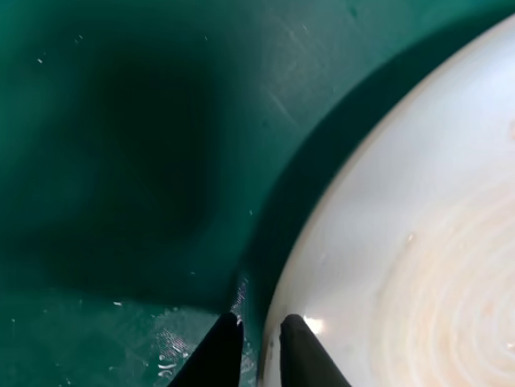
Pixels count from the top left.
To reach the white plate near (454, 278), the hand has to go right.
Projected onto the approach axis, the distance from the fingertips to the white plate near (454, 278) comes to 1.4 cm.
